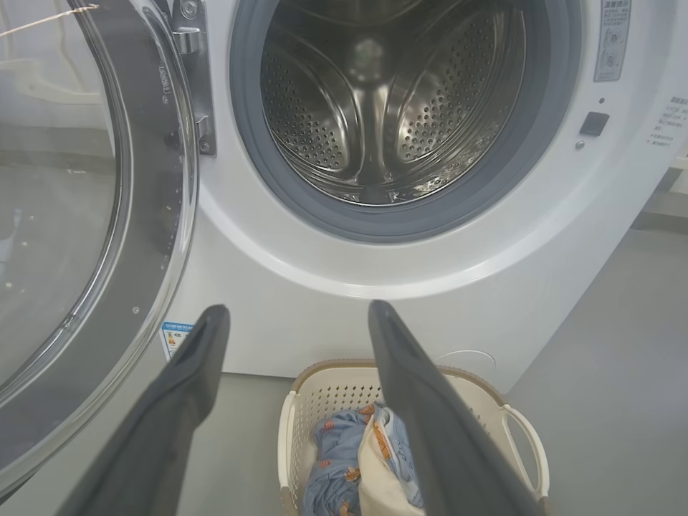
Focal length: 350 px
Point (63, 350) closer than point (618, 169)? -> yes
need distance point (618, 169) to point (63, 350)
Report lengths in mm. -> I get 529 millimeters.
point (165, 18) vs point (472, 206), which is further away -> It's point (472, 206).
